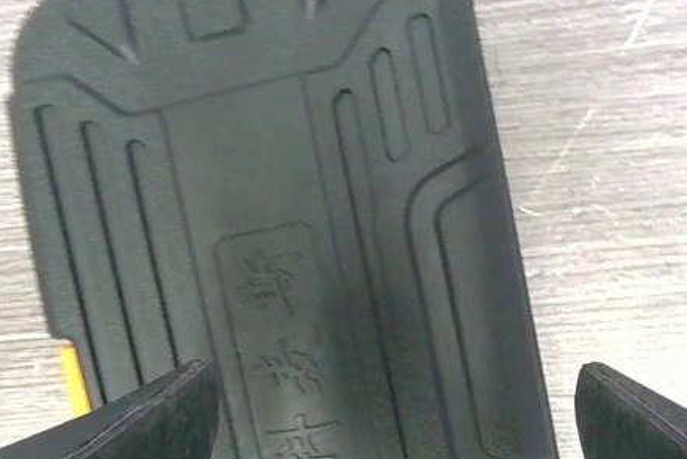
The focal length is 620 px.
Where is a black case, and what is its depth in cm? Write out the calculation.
Pixel: (260, 160)
Edges: (80, 358), (523, 276)
Apparent size = √((523 − 80)² + (358 − 276)²) = 451 px
Physical size ≈ 13.1 cm
Depth = focal length × physical size / apparent size = 620 × 13.1 / 451 = 18.0 cm
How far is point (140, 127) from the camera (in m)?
0.172
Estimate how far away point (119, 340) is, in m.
0.178
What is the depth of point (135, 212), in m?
0.174
